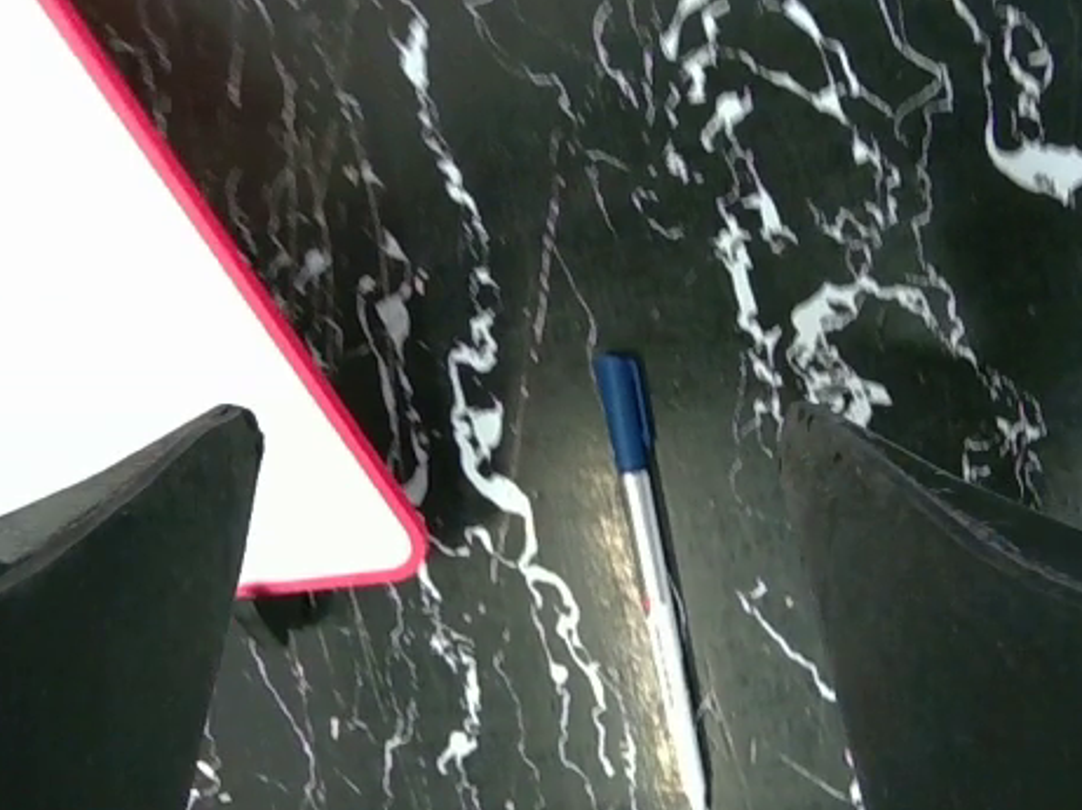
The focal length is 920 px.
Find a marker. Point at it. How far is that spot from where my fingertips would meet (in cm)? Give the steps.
Where the fingertips would meet: at (517, 430), depth ≈ 14.9 cm
Marker: at (620, 376), depth ≈ 33.4 cm
Ahead = object depth - fingertip depth = 33.4 - 14.9 = 18.5 cm
Right of the fingertips ≈ 3.5 cm
Down from the fingertips ≈ 0.5 cm
Distance = √(ahead² + right² + down²) = √(18.5² + 3.5² + 0.5²) = 18.8 cm
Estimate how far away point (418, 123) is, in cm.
38.3
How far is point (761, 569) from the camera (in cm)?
31.8
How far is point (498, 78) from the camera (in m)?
0.367
